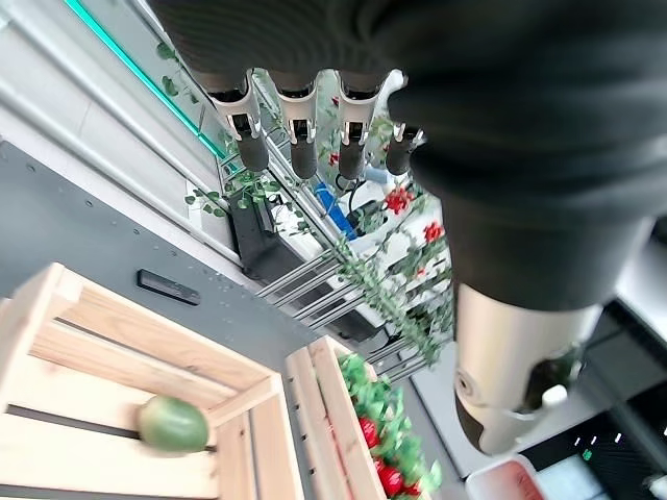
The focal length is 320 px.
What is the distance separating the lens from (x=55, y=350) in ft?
0.936

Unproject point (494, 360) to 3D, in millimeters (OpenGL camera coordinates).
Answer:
(38, -23, -80)

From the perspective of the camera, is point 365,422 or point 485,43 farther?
point 365,422

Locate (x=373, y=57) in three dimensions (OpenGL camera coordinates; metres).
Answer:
(0.007, 0.045, -0.069)

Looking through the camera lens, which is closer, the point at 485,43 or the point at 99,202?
the point at 485,43

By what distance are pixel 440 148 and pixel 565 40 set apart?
0.023 meters

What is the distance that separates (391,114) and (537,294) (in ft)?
0.155

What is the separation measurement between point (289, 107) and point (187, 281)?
520 mm

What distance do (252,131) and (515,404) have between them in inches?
5.99

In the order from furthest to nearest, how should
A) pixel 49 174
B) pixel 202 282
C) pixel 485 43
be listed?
pixel 202 282 > pixel 49 174 > pixel 485 43

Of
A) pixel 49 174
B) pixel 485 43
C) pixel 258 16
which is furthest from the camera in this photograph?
pixel 49 174

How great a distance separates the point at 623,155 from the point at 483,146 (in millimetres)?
20

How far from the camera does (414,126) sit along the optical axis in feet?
0.214

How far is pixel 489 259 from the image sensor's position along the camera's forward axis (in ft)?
0.215

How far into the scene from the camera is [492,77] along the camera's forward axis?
48 mm

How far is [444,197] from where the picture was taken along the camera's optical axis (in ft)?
0.214

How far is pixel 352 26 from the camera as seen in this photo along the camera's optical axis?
0.063 metres

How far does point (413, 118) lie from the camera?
2.48 inches

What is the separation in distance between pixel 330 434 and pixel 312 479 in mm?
78

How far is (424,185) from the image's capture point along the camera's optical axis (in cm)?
7.0

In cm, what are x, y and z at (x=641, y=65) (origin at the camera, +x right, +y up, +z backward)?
(4.0, 2.7, -4.2)

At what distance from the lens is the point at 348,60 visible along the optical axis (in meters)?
0.074

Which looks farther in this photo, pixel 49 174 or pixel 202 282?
pixel 202 282
